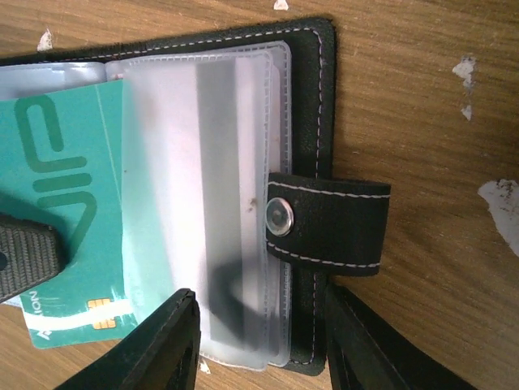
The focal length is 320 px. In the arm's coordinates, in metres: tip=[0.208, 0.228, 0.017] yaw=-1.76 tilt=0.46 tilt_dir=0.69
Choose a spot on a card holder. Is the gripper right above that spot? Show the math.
Card holder: pixel (306, 190)
Going straight down, the gripper lands at: (262, 305)
Gap right in the image ≈ 0.015 m
Gap up in the image ≈ 0.038 m
Image right, in the arm's axes = (cos(yaw), sin(yaw)) = (cos(-1.76), sin(-1.76)) = (-0.188, -0.982)
Image up, in the arm's axes = (-sin(yaw), cos(yaw)) = (0.982, -0.188)
Move = gap right × image right + gap up × image up = 0.015 × (-0.188, -0.982) + 0.038 × (0.982, -0.188) = (0.034, -0.022) m
Goal = tip + move = (0.208, 0.228) + (0.034, -0.022) = (0.242, 0.206) m
Length of the move = √(0.034² + (-0.022)²) = 0.040 m
Lined up (within 0.02 m)? 0.040 ≥ 0.02, so no
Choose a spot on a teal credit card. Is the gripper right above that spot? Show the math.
Teal credit card: pixel (60, 137)
Going straight down, the gripper lands at: (262, 305)
Gap right in the image ≈ -0.067 m
Gap up in the image ≈ 0.051 m
Image right, in the arm's axes = (cos(yaw), sin(yaw)) = (cos(-1.76), sin(-1.76)) = (-0.188, -0.982)
Image up, in the arm's axes = (-sin(yaw), cos(yaw)) = (0.982, -0.188)
Move = gap right × image right + gap up × image up = -0.067 × (-0.188, -0.982) + 0.051 × (0.982, -0.188) = (0.063, 0.056) m
Goal = tip + move = (0.208, 0.228) + (0.063, 0.056) = (0.271, 0.284) m
Length of the move = √(0.063² + 0.056²) = 0.084 m
Lined up (within 0.02 m)? 0.084 ≥ 0.02, so no
